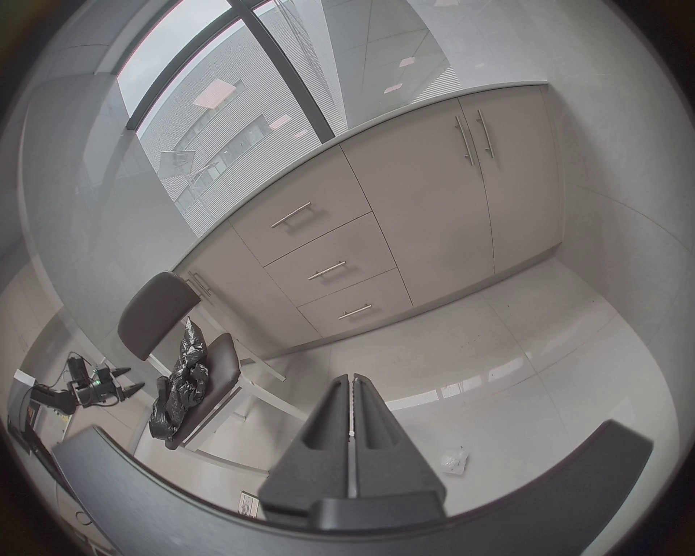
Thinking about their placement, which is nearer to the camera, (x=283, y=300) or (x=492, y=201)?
(x=492, y=201)

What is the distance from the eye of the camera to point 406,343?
2.508ft

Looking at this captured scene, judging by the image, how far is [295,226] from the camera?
56.7 cm

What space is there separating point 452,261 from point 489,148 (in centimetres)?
39.6

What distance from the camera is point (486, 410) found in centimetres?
41.4

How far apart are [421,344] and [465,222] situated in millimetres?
501

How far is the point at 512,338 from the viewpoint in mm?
531

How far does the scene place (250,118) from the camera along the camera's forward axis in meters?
0.728

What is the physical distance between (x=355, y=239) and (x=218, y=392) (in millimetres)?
597

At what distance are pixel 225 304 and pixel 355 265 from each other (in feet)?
2.101

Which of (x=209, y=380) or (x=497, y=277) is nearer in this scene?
(x=209, y=380)

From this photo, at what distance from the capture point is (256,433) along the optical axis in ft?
2.241

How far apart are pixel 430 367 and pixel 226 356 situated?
2.338ft

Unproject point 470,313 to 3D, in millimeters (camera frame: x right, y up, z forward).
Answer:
(522, -146, 711)

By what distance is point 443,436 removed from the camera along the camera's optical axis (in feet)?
1.383

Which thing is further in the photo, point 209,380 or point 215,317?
point 215,317

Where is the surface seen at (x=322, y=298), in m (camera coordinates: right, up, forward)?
(-0.107, -0.078, 0.734)

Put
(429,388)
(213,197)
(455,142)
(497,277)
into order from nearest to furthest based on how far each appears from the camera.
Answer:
(455,142), (429,388), (497,277), (213,197)

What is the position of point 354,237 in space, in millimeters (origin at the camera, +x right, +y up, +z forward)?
(17, 133, 586)

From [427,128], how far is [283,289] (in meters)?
0.720

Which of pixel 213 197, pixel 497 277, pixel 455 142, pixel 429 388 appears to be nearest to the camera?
pixel 455 142

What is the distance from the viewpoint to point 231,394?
16.73 inches

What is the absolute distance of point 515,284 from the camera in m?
0.680
